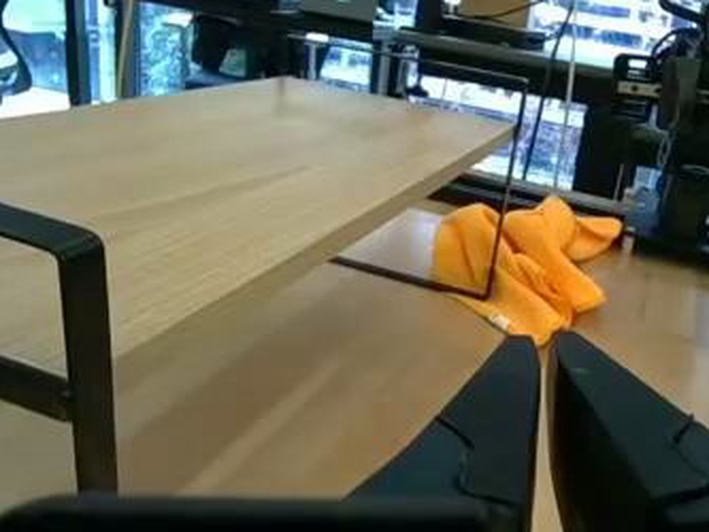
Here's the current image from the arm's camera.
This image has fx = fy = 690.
From where this photo was taken, how far away is the point at (688, 326)?
Options: 181 centimeters | 55 centimeters | 99 centimeters

55 centimeters

From the camera's point of view, is the point at (273, 388) or the point at (686, 311) farther away?
Options: the point at (686, 311) | the point at (273, 388)

the point at (686, 311)

In terms of distance to the camera, which is greater: the point at (224, 424) or the point at (516, 394)?
Options: the point at (224, 424) | the point at (516, 394)

the point at (224, 424)

What's the range from the camera to the point at (109, 109)?
Options: 20 centimeters | 40 centimeters

40 centimeters

What is the distance between the point at (288, 367) and the point at (224, 424), measured point to point?
Options: 7 centimeters | 3 centimeters | 4 centimeters | 11 centimeters

7 centimeters

Find the depth of the point at (288, 367).
Options: 144 centimeters | 98 centimeters | 45 centimeters | 66 centimeters

45 centimeters

